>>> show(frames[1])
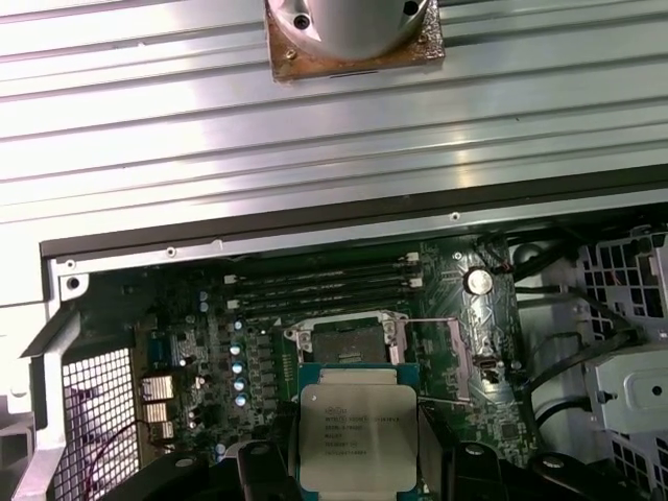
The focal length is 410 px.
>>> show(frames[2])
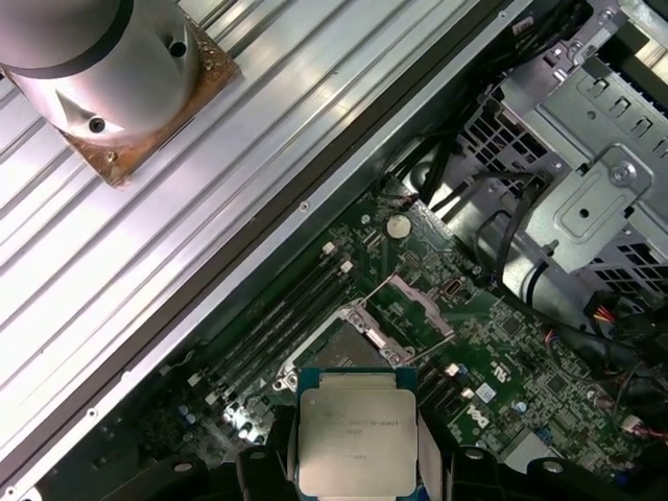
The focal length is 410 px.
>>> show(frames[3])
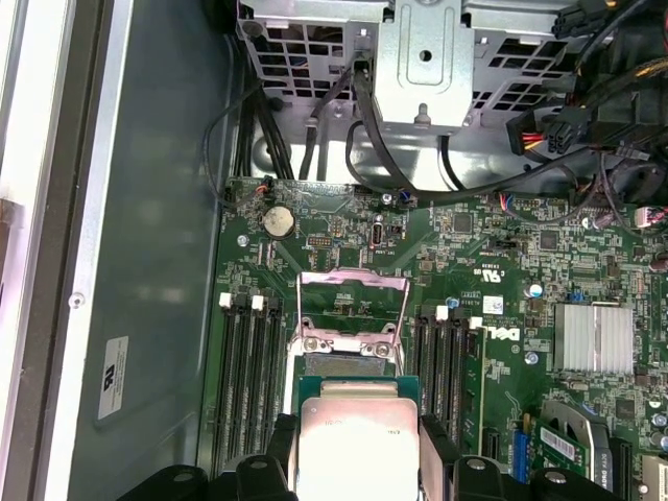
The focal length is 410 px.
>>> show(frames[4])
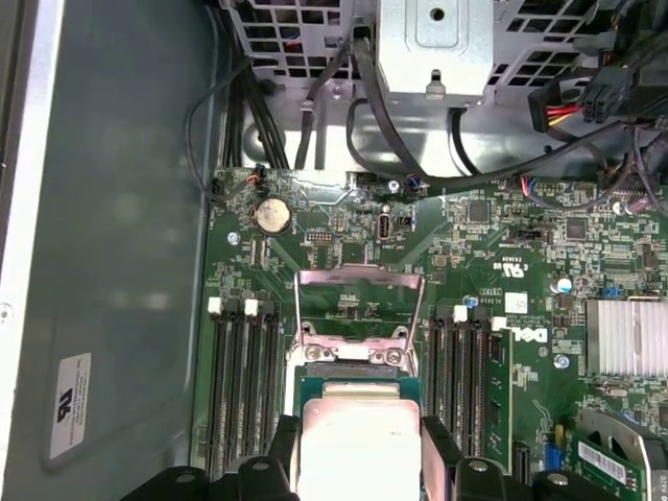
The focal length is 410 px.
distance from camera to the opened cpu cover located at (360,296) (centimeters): 24.4
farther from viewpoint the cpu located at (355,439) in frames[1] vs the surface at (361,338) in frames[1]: surface at (361,338) in frames[1]
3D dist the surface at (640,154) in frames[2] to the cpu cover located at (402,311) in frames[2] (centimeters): 19.5
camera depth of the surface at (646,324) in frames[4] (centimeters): 23.0
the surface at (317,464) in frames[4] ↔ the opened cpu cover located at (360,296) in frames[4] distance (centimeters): 11.6
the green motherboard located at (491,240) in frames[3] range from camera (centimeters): 27.6
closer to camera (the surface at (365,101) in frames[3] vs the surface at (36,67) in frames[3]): surface at (365,101) in frames[3]
